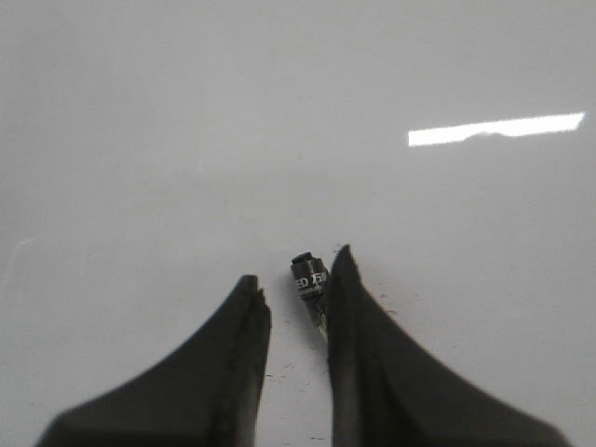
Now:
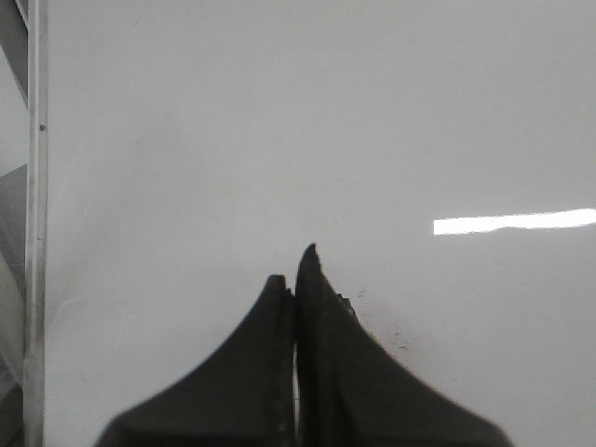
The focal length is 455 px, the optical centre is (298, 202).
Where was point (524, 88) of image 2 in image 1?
out of view
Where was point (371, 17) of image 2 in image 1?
out of view
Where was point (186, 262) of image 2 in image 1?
[107, 214]
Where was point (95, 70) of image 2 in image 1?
out of view
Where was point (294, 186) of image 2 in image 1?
[243, 109]
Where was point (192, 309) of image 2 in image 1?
[120, 274]
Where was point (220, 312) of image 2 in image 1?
[156, 277]
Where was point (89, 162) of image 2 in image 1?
out of view
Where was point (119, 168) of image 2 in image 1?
[3, 89]
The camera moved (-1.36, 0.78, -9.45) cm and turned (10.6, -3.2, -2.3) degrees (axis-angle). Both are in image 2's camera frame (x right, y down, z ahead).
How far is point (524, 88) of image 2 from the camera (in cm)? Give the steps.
Match in image 1: out of view, so can't triangulate
Depth ≈ 36.0 cm
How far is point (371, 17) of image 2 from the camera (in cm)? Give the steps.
Match in image 1: out of view, so can't triangulate
Depth ≈ 39.4 cm
